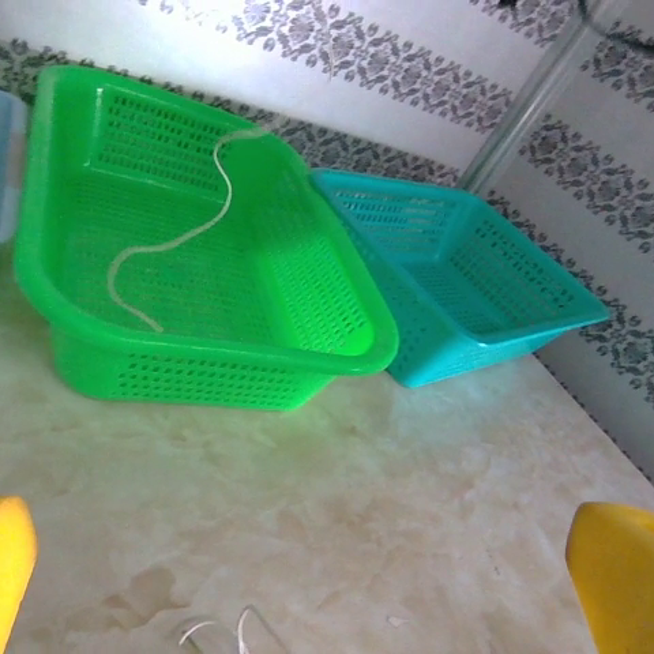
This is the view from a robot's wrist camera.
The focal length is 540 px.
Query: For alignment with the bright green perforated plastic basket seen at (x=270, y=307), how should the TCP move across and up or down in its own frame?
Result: left by 29 mm; down by 135 mm
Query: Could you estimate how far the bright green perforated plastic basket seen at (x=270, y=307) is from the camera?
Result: 520 mm
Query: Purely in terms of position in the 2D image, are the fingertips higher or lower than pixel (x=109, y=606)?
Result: higher
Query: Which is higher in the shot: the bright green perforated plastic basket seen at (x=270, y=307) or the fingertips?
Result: the bright green perforated plastic basket seen at (x=270, y=307)
